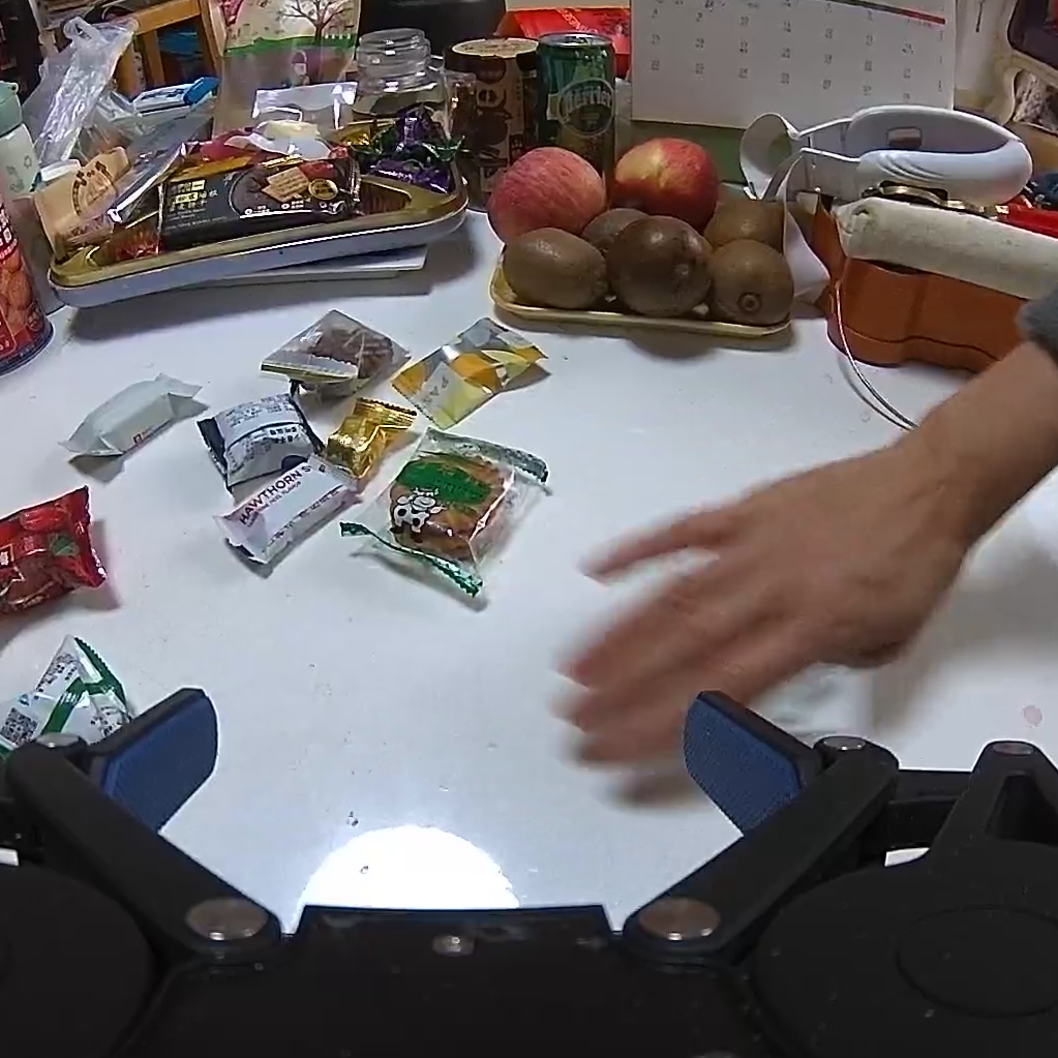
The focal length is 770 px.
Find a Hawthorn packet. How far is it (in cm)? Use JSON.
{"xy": [285, 510], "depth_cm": 34.7}
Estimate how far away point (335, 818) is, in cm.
25.7
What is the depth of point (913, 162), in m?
0.374
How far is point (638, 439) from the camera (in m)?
0.384
